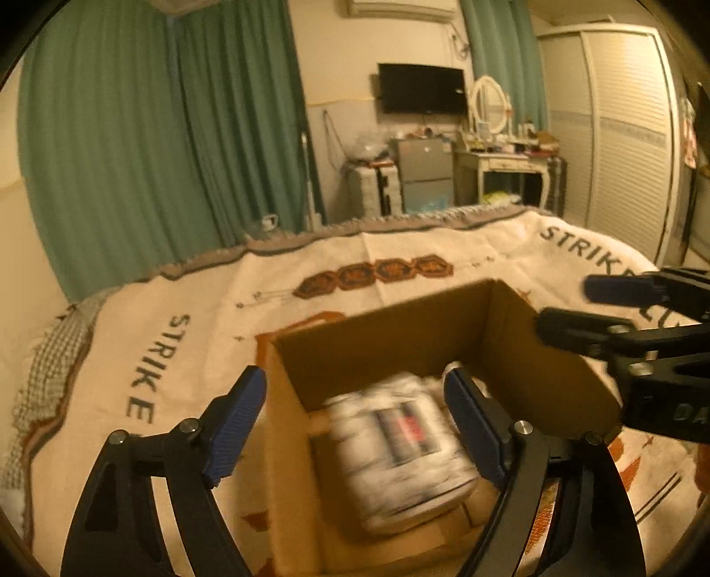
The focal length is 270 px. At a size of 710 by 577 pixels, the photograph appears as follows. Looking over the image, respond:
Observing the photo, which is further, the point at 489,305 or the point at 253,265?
the point at 253,265

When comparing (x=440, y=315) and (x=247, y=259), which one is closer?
(x=440, y=315)

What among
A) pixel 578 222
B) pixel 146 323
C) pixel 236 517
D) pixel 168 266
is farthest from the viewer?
pixel 578 222

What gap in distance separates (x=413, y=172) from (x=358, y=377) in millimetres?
1721

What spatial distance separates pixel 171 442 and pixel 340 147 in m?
2.140

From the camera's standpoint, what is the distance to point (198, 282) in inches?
19.76

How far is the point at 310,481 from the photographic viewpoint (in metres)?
0.185

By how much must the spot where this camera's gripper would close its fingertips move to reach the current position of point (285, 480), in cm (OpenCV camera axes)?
(-3.9, 7.3, 0.2)

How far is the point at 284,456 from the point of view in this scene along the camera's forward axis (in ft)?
0.490

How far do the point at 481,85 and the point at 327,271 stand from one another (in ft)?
7.599

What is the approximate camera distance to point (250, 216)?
204.6 centimetres

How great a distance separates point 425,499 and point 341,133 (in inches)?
84.28

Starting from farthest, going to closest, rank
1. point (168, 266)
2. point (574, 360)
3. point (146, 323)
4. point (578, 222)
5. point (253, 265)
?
point (578, 222)
point (168, 266)
point (253, 265)
point (146, 323)
point (574, 360)

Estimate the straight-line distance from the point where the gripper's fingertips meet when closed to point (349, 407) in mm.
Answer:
91

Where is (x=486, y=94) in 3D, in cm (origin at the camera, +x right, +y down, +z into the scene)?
(112.1, -170.2, 160.6)

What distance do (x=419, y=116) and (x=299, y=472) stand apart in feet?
7.465

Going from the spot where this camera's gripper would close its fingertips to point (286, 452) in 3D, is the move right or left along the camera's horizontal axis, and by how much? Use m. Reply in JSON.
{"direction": "left", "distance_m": 0.043}

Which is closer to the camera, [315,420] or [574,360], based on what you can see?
[574,360]

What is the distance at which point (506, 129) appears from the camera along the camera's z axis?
1.772 metres

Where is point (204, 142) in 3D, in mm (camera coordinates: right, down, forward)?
(-1126, -1192, 1624)

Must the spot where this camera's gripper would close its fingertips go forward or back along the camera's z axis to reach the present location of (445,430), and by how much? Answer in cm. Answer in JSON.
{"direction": "forward", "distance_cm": 5.6}

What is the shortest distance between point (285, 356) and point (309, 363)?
24 mm

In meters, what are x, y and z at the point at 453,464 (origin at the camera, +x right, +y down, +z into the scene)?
(0.071, 0.117, 0.158)

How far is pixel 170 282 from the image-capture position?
0.516m

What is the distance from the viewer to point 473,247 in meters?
0.482

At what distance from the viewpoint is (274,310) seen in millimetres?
413

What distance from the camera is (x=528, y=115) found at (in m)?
1.703
